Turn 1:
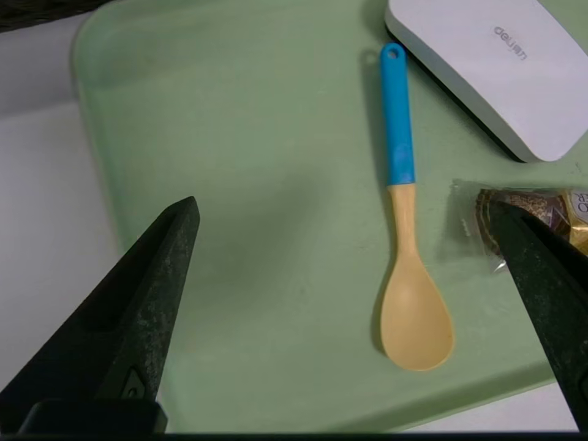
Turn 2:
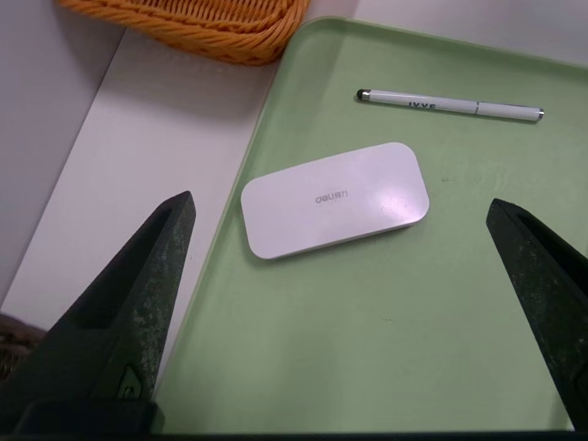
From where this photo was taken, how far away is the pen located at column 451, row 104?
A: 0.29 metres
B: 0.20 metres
A
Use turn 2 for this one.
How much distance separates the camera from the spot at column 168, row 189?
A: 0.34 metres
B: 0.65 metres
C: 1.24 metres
A
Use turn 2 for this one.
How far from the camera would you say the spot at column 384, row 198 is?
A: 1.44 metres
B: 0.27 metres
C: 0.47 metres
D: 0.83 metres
B
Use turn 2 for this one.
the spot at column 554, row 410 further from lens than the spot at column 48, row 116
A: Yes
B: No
B
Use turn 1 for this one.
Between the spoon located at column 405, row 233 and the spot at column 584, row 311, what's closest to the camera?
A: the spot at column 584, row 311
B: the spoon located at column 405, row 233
A
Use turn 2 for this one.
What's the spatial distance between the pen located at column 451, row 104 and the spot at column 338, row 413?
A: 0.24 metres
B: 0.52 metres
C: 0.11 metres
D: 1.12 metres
A
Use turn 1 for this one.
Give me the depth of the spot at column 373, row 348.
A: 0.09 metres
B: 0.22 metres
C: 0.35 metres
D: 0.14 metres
B
